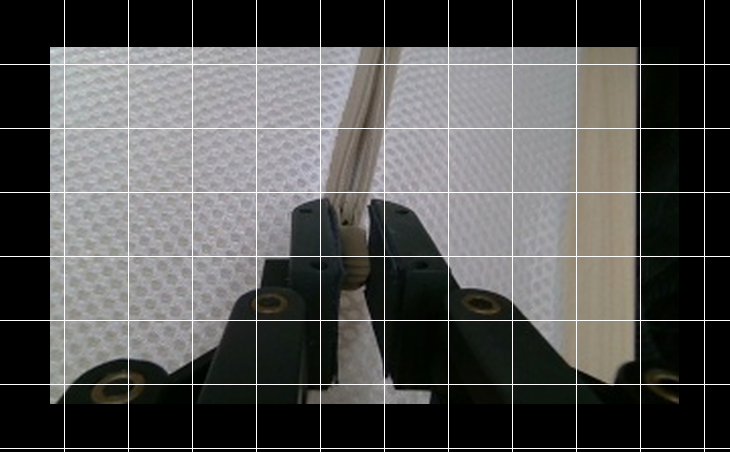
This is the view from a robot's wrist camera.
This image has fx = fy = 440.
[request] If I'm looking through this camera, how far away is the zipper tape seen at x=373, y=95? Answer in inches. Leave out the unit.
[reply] 6.4
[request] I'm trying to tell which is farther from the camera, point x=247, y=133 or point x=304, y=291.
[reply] point x=247, y=133
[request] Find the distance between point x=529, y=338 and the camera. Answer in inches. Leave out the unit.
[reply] 2.7
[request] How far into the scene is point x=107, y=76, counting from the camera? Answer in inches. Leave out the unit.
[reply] 5.4
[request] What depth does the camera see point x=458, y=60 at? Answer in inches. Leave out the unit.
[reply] 7.1
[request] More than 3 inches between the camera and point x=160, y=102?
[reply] Yes.
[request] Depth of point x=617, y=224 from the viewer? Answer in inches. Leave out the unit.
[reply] 6.8
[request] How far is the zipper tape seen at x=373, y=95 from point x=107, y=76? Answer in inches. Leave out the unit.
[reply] 3.6
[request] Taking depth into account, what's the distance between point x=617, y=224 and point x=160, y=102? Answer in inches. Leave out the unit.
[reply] 6.7
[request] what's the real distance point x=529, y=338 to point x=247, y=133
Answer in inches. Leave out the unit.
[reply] 4.3
